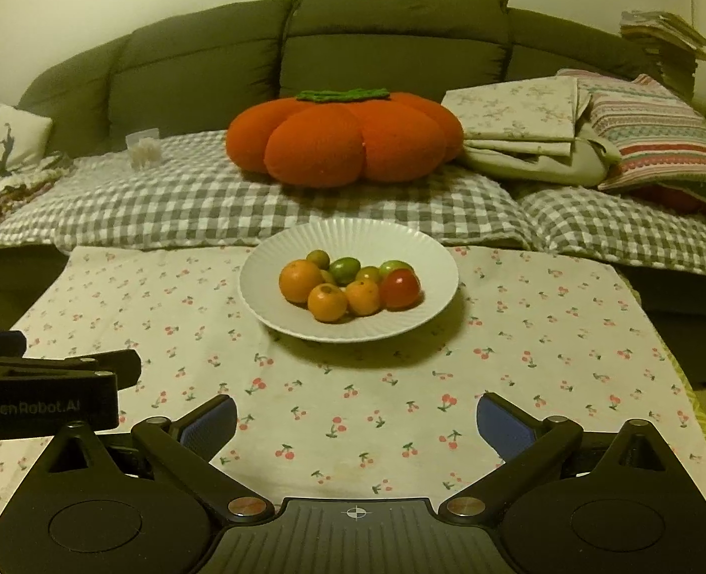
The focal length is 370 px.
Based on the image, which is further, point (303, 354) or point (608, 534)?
point (303, 354)

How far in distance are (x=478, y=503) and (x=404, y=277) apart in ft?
0.89

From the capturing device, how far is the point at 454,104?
69.1 cm

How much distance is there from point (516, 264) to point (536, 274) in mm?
27

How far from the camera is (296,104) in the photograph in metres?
0.49

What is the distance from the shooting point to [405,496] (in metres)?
0.20

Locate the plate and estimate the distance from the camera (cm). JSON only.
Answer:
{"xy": [347, 237], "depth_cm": 42.8}

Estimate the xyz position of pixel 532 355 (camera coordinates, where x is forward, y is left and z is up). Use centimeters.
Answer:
(30.1, -15.9, -5.9)

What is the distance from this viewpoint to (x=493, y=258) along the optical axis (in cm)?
41.1

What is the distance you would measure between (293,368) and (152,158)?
1.868 feet

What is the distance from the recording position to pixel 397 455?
229 mm

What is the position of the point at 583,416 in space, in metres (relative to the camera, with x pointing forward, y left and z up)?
(0.242, -0.182, -0.099)

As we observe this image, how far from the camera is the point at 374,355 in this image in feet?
1.02

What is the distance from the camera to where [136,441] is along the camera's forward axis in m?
0.07

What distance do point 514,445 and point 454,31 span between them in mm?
964

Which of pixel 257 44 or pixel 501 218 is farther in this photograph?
pixel 257 44

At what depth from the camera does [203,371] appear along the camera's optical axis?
29.4cm
